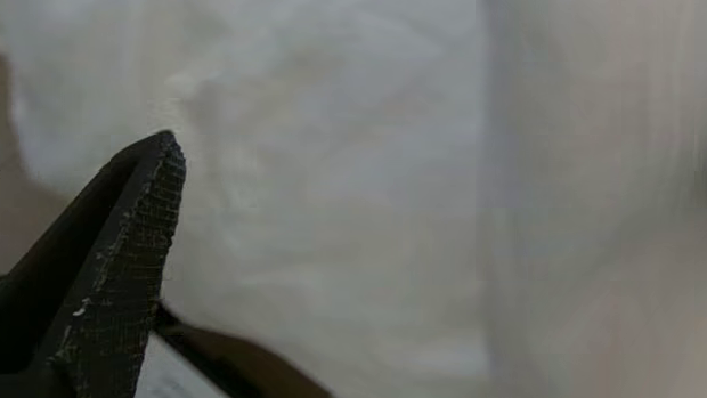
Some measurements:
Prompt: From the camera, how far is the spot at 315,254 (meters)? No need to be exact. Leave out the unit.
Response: 0.28

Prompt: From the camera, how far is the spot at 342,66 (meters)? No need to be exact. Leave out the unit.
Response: 0.25

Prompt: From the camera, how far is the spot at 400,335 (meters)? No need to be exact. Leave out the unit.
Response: 0.27

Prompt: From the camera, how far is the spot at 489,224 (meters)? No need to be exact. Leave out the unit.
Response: 0.24

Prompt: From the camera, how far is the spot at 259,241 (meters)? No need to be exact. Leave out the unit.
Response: 0.30

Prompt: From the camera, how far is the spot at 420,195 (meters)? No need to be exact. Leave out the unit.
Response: 0.25

